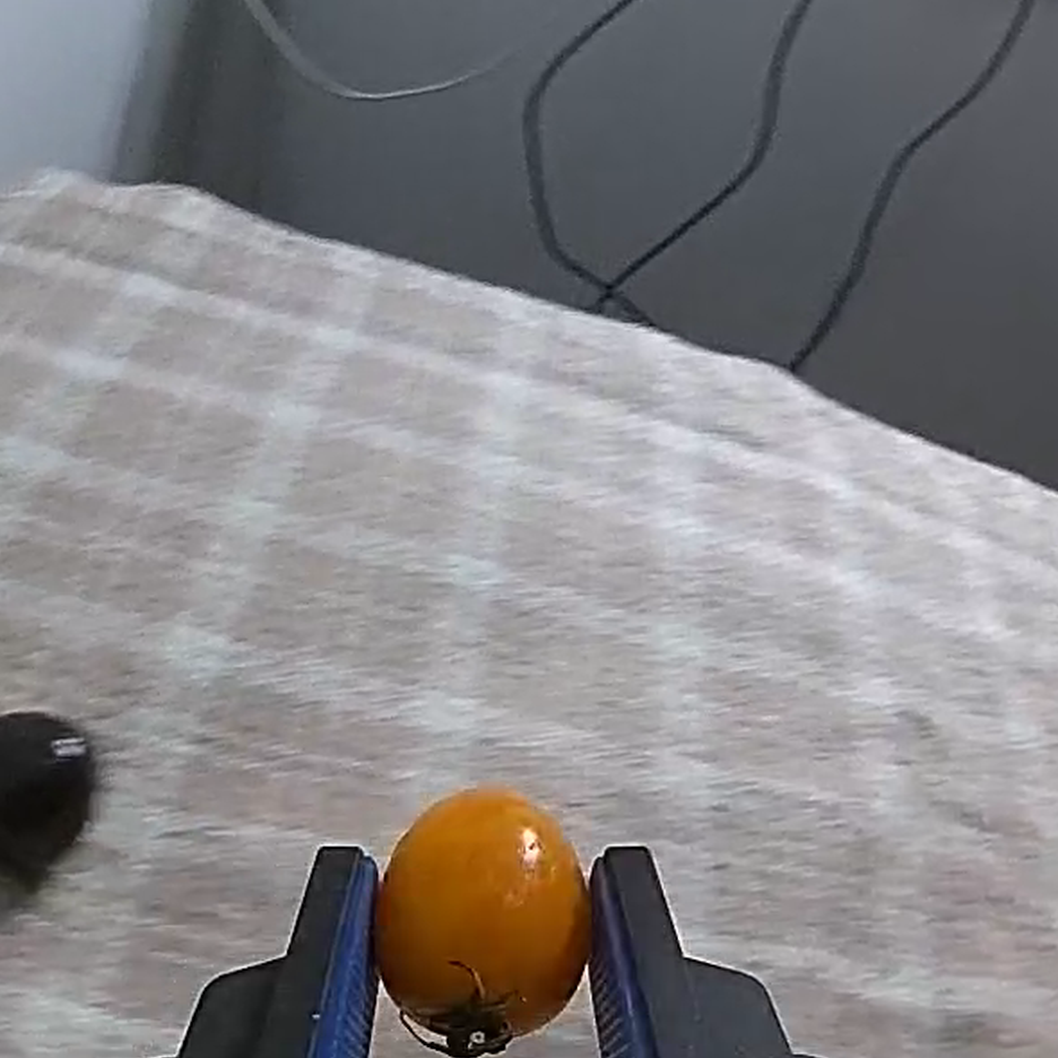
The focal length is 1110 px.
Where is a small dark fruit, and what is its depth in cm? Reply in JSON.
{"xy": [29, 779], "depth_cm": 15.1}
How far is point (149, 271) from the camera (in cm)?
28.0
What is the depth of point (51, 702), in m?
0.180
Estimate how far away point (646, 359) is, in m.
0.320
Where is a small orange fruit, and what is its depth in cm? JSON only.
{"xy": [486, 915], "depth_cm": 10.9}
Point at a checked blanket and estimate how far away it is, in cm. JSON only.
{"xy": [506, 517], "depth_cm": 25.1}
